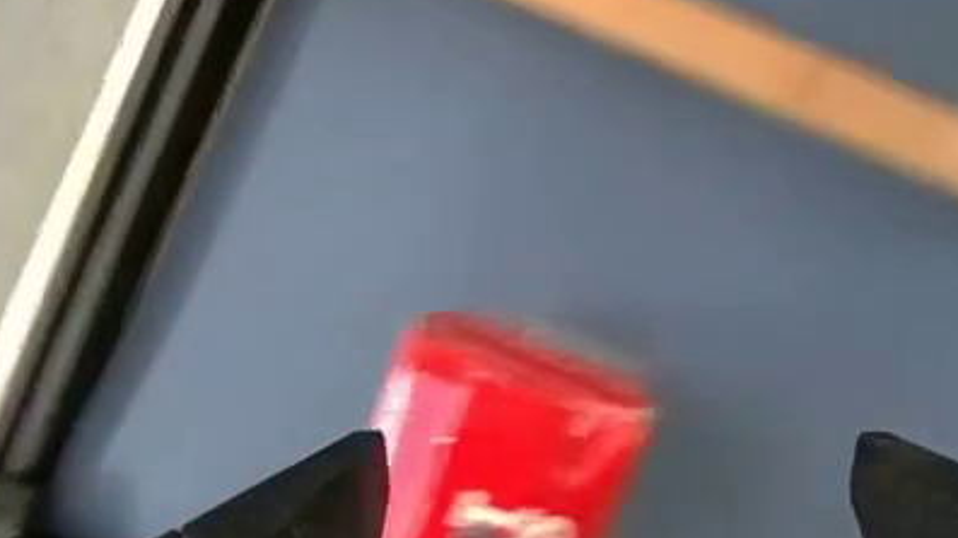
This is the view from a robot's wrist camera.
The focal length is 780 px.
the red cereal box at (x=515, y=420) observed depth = 5.1 inches.
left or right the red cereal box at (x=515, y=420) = Left.
